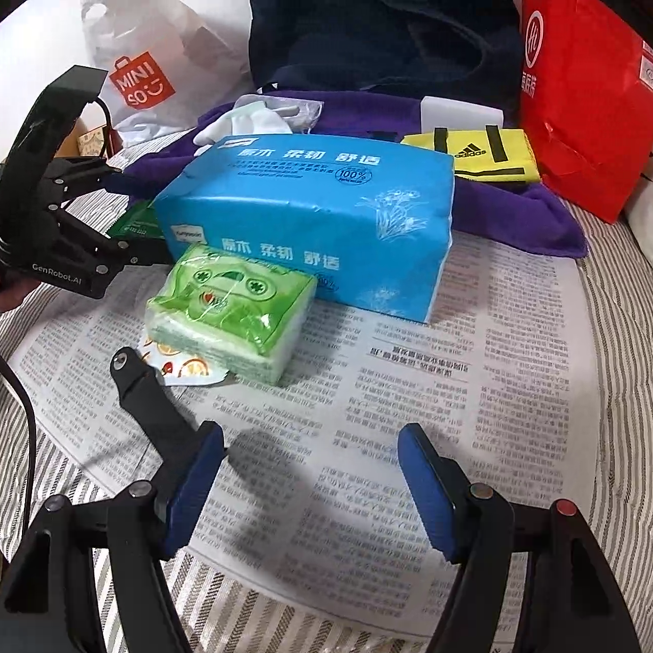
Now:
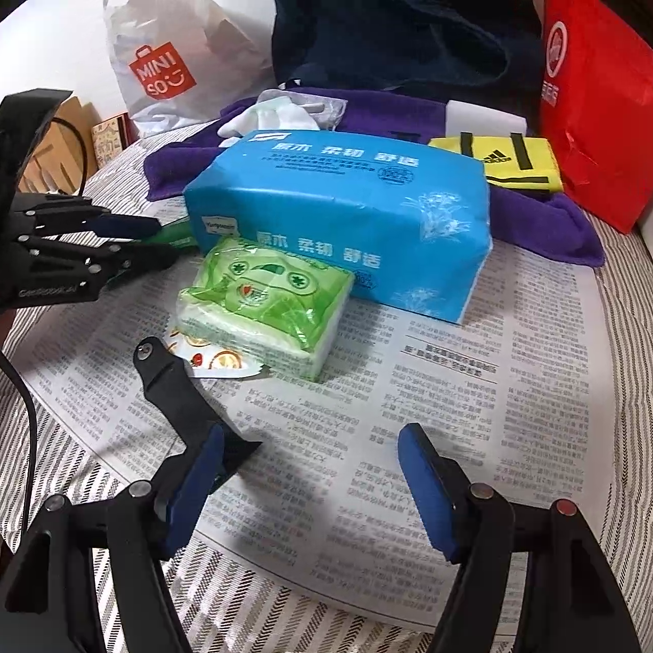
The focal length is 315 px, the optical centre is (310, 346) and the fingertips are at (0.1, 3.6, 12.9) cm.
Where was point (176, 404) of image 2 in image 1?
[150, 412]
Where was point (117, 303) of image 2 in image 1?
[95, 314]
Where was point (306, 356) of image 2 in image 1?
[263, 361]
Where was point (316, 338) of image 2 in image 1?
[271, 343]
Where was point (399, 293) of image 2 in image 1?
[363, 294]
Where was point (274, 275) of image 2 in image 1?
[234, 282]
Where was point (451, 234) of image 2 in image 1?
[407, 232]
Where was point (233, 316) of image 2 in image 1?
[196, 323]
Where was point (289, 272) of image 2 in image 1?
[248, 279]
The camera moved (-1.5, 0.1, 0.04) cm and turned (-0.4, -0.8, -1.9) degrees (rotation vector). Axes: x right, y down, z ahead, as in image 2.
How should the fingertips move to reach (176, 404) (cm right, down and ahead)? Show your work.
Same point in image 1: (150, 412)
Lens distortion: too large to triangulate
Depth ~ 13.9 cm
Right of the camera ~ -6.4 cm
Down from the camera ~ 2.8 cm
Offset = (right, down, depth) - fingertips = (-6.4, 2.8, 13.9) - (0.1, 3.6, 12.9) = (-6.5, -0.8, 1.0) cm
If I closed now, would that point be between the fingertips? no
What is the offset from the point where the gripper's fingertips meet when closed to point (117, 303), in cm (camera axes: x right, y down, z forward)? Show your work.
Same point in image 1: (95, 314)
Lens distortion: too large to triangulate
Depth ~ 18.5 cm
Right of the camera ~ -13.2 cm
Down from the camera ~ -3.0 cm
Offset = (right, down, depth) - fingertips = (-13.2, -3.0, 18.5) - (0.1, 3.6, 12.9) = (-13.3, -6.6, 5.6) cm
If I closed now, would that point be between the fingertips? no
